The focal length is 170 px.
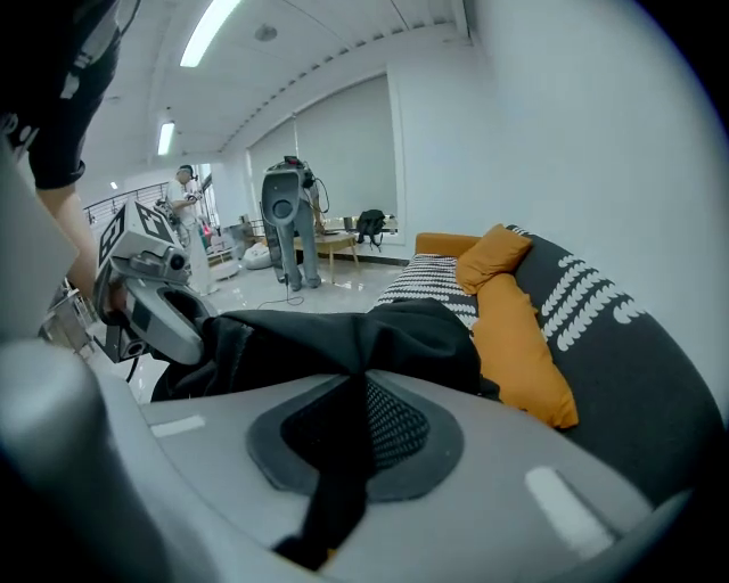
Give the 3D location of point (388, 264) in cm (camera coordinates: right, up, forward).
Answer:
(36.0, 30.9, 219.5)

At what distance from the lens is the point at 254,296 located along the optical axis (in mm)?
1705

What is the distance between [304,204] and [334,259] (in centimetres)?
123.3

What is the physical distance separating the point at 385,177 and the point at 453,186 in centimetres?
83.2

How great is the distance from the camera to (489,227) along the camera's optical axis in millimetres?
1411

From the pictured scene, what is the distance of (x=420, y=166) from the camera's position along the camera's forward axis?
150.3 centimetres

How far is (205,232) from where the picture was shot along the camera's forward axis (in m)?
3.69

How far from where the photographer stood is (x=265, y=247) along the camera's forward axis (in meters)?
2.75

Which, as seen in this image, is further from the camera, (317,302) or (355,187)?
(355,187)

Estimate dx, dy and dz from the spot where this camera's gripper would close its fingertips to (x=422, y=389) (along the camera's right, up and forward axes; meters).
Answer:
(0.034, 0.008, -0.039)

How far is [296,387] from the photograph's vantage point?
2.72 inches

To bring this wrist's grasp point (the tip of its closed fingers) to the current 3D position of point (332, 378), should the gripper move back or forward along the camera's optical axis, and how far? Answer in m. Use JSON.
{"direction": "back", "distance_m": 0.030}

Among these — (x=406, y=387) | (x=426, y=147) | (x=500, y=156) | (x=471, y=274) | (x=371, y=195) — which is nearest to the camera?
(x=406, y=387)

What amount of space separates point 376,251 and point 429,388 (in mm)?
2206

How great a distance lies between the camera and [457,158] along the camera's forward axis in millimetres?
1289

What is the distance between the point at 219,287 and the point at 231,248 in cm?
167.1

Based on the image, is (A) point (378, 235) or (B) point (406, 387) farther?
(A) point (378, 235)

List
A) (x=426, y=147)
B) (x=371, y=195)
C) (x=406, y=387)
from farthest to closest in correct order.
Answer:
(x=371, y=195), (x=426, y=147), (x=406, y=387)

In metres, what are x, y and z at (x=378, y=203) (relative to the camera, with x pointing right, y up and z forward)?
(0.227, 1.099, 2.081)

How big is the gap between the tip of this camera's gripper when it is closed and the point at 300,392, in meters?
0.04

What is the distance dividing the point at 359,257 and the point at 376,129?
167.8 centimetres

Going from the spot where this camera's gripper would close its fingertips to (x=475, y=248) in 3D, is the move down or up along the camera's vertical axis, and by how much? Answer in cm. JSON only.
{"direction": "up", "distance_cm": 28.0}

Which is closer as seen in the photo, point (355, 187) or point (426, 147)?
point (426, 147)

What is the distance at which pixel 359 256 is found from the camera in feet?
7.81

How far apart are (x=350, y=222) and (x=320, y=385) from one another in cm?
258.1

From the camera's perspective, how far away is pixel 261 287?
190.6 cm

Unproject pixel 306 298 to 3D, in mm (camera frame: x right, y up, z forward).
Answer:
(-505, -96, 1568)
